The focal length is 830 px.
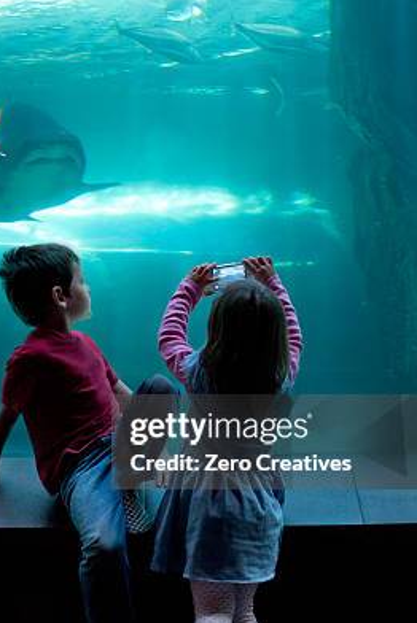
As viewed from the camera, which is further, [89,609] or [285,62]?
[285,62]

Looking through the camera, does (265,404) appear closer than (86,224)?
Yes

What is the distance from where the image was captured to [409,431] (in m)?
3.97

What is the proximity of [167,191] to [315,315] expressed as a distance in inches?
175

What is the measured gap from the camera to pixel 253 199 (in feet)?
37.8

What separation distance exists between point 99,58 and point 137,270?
332cm

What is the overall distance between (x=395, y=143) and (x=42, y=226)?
3.80 metres

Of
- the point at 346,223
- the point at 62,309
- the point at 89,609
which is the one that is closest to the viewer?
the point at 89,609

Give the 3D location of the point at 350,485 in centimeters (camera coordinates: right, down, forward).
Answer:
(34, 42, 203)

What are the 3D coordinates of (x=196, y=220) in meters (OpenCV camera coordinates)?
(-0.16, -1.20, 10.86)

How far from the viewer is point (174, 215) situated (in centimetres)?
1055

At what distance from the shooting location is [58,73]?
436 inches

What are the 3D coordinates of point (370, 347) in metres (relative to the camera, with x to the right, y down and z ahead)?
(2.06, 0.45, 10.72)

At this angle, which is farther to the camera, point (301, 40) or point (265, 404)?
point (301, 40)

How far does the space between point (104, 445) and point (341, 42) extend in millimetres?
5997

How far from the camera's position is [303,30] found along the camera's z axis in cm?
1020

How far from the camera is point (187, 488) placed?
67.0 inches

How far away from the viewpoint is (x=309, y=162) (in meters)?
12.5

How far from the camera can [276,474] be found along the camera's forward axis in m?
1.74

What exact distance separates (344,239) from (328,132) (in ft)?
6.87

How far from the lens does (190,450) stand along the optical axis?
68.6 inches

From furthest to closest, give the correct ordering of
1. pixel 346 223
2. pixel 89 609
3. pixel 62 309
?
pixel 346 223
pixel 62 309
pixel 89 609

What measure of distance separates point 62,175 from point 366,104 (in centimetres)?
268
